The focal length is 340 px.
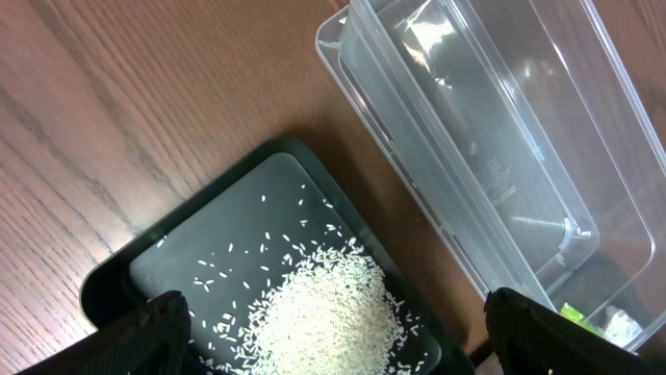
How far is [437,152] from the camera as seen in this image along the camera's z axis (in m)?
0.217

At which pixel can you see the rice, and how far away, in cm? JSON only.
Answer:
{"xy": [328, 311], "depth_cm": 29.3}

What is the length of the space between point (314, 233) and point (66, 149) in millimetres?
198

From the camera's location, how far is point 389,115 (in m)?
0.285

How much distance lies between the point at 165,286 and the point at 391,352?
0.667 feet

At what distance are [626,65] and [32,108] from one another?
1.771 ft

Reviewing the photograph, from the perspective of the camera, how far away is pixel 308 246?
286 millimetres

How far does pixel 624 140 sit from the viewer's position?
356mm

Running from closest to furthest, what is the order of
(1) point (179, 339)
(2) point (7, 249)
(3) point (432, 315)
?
1. (1) point (179, 339)
2. (2) point (7, 249)
3. (3) point (432, 315)

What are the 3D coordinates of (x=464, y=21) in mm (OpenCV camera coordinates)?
(117, -151, 303)

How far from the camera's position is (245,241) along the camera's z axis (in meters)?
0.275

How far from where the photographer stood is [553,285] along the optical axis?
33.9cm

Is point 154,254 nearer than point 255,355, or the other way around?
point 154,254

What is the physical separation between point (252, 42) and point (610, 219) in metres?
0.398

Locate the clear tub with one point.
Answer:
[500, 124]

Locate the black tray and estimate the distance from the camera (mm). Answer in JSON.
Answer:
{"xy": [104, 281], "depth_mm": 241}

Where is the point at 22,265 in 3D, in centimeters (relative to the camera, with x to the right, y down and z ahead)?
(-23.0, 5.6, 24.6)

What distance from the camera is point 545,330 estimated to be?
7.1cm

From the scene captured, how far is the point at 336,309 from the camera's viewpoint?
294 millimetres

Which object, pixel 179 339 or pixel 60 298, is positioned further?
pixel 60 298
